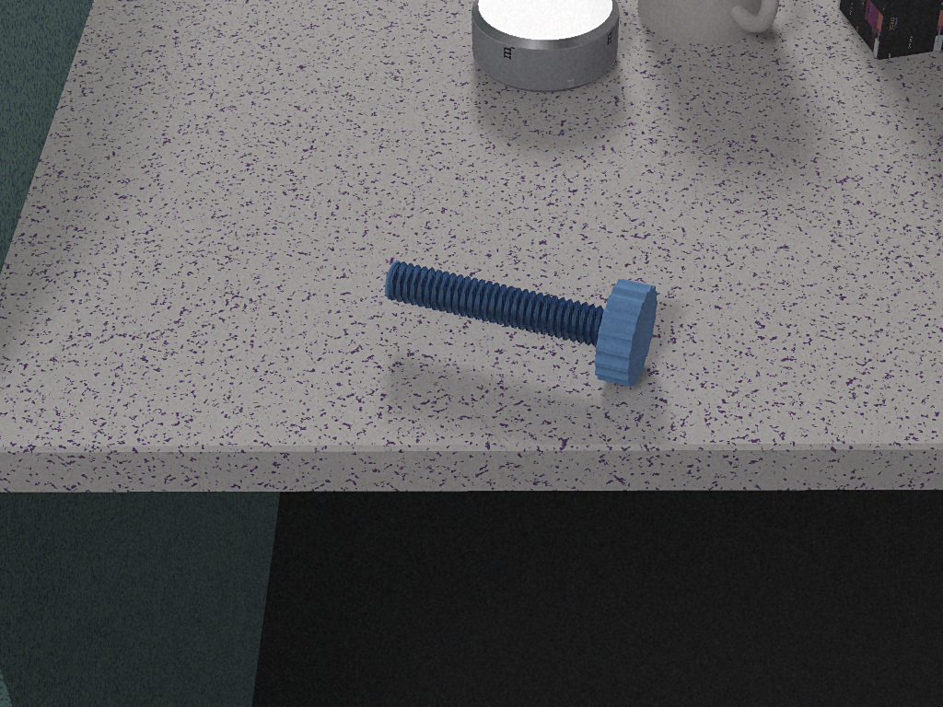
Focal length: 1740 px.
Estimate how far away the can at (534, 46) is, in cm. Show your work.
Physical size ≈ 8.3 cm
Endpoints: (472, 46), (617, 46)
Size in the image = 617 - 472 = 145 px
Distance = focal length · physical size / size in the image = 1740 · 8.3 / 145 = 99.6 cm
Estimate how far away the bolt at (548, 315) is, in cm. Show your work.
Physical size ≈ 12.9 cm
Endpoints: (386, 279), (651, 338)
Size in the image = √((651 - 386)² + (338 - 279)²) = 271 px
Distance = focal length · physical size / size in the image = 1740 · 12.9 / 271 = 82.8 cm
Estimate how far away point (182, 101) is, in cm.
99.7
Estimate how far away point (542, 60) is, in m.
0.978
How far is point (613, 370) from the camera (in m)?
0.792
